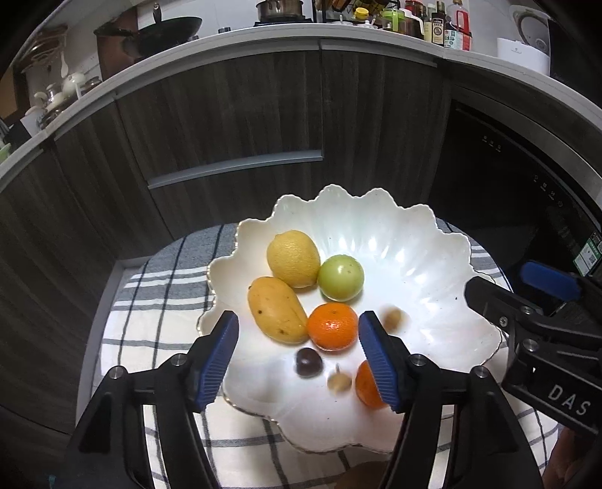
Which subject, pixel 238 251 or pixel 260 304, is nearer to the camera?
pixel 260 304

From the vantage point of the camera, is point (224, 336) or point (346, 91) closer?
point (224, 336)

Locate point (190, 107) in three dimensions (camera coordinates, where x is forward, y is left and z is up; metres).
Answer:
(0.487, 0.295, 0.404)

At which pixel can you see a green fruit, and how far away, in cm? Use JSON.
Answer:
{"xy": [340, 277], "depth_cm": 22.0}

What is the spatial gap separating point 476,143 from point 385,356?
667 mm

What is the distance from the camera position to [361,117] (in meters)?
0.567

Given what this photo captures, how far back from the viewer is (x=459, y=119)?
18.15 inches

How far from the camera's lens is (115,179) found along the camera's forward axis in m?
0.584

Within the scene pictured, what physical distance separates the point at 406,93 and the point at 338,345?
69.3 centimetres

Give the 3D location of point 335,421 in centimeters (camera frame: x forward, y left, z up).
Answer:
(15.3, -3.1, -13.7)

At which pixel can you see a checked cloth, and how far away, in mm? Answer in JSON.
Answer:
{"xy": [162, 312], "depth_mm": 254}

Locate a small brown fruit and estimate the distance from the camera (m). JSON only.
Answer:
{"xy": [338, 381], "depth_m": 0.192}

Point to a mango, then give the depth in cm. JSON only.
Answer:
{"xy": [276, 314], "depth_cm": 20.4}

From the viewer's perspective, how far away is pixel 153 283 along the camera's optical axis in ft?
0.935

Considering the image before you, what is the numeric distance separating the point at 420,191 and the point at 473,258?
0.593m

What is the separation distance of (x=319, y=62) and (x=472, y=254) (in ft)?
1.839

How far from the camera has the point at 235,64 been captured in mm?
420

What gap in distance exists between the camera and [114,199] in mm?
637

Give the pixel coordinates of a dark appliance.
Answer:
(507, 180)

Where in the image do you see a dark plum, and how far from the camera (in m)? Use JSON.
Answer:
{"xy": [309, 361], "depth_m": 0.185}

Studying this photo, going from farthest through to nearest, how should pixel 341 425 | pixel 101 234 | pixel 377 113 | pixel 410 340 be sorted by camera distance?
1. pixel 101 234
2. pixel 377 113
3. pixel 410 340
4. pixel 341 425

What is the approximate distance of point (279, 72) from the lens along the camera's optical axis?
0.453 meters

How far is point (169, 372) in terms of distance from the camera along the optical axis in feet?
0.203
